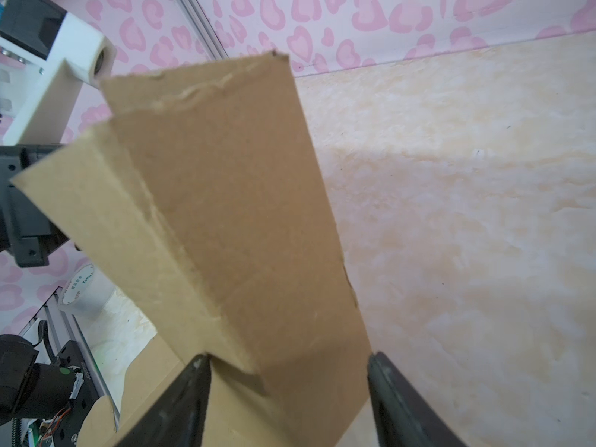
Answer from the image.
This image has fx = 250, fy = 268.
### Which is nearest the camera out of the spot at pixel 500,224 and the spot at pixel 203,174? Answer in a sentence.
Between the spot at pixel 500,224 and the spot at pixel 203,174, the one closer to the camera is the spot at pixel 203,174.

### Estimate depth: the spot at pixel 234,131. No need to be exact. Answer in a sentence.
Along the camera's viewing axis, the spot at pixel 234,131 is 66 millimetres out.

### closest to cam between the spot at pixel 191,350 and the spot at pixel 460,282? Answer in a sentence.
Between the spot at pixel 460,282 and the spot at pixel 191,350, the nearer to the camera turns out to be the spot at pixel 191,350.

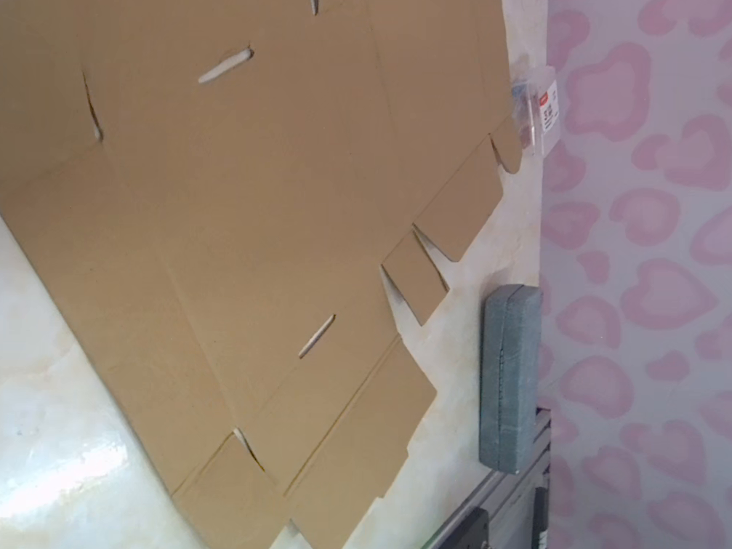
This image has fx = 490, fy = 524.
### Which is nearest the camera out of the spot at pixel 523,516 and the spot at pixel 385,311? Answer in a sentence.
Between the spot at pixel 523,516 and the spot at pixel 385,311, the one closer to the camera is the spot at pixel 385,311.

### Estimate depth: the spot at pixel 464,334. No need to be exact. Answer in a sentence.
Along the camera's viewing axis, the spot at pixel 464,334 is 475 millimetres out.

### closest to cam between the spot at pixel 477,265 and the spot at pixel 227,4? Answer in a sentence.
Between the spot at pixel 227,4 and the spot at pixel 477,265, the nearer to the camera turns out to be the spot at pixel 227,4.

